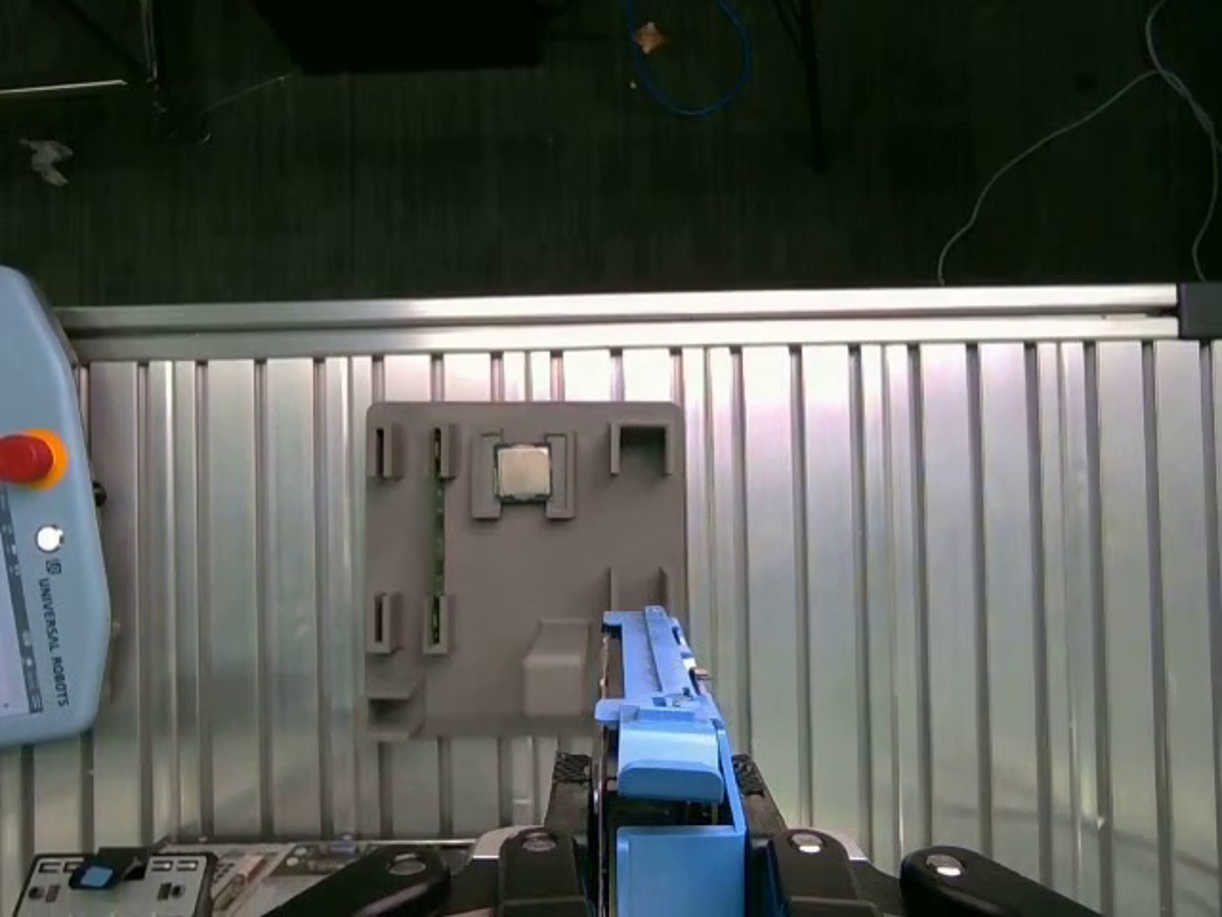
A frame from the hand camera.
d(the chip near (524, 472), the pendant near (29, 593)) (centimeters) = 31.2
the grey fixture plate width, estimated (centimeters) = 20.8
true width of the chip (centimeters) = 3.5
